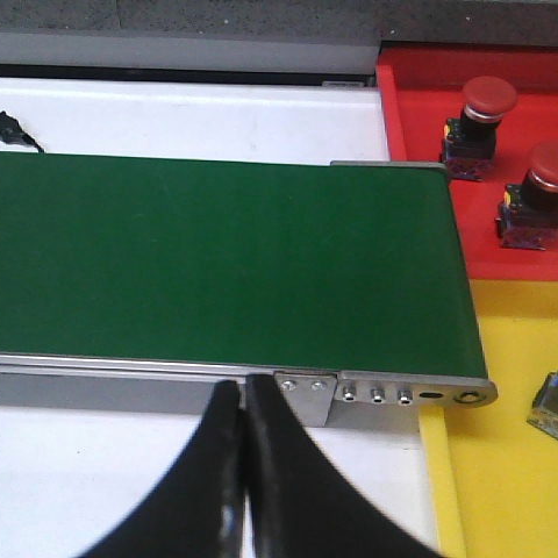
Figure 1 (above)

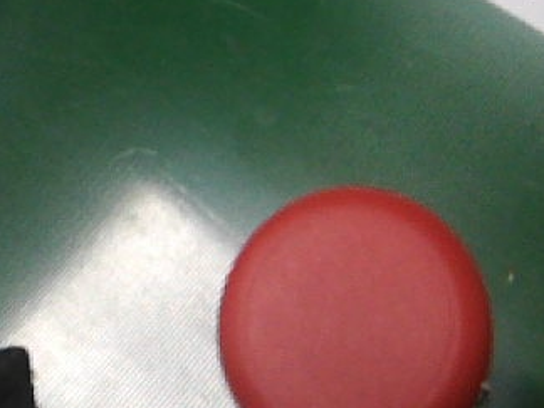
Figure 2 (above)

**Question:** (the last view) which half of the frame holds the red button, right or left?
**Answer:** right

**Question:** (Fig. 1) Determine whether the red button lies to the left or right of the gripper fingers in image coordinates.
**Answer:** right

